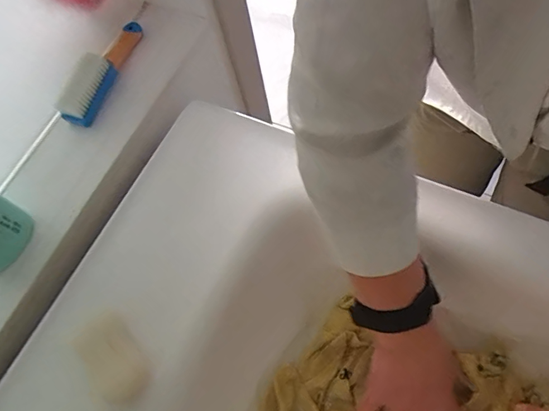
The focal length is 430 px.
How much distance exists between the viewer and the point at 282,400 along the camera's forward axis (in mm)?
467

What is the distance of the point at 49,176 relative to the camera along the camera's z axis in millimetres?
472

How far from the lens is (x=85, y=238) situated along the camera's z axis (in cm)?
46.7

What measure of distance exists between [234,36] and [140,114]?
194mm

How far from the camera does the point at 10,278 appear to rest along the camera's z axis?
0.447 m

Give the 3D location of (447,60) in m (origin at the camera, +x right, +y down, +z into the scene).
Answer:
(0.104, -0.087, 0.254)

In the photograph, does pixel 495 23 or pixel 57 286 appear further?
pixel 57 286

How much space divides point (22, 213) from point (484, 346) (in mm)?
502

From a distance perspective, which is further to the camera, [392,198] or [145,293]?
[145,293]

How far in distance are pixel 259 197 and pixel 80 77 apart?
24.9 cm

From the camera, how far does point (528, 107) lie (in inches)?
10.61

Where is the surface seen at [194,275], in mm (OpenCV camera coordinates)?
(-82, 71, 442)

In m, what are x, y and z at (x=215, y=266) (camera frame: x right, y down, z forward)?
(-0.062, 0.063, 0.449)

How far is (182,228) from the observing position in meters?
0.459

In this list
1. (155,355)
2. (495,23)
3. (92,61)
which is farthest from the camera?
(92,61)

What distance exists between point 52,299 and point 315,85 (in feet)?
1.167

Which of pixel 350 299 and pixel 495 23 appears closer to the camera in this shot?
pixel 495 23

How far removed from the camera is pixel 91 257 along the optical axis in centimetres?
45.1

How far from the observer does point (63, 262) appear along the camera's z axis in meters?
0.454

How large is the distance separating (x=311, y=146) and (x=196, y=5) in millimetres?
346

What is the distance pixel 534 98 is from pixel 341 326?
318 mm

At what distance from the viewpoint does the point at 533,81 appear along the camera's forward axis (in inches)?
9.67

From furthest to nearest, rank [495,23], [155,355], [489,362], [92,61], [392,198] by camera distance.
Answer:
[92,61]
[489,362]
[155,355]
[392,198]
[495,23]
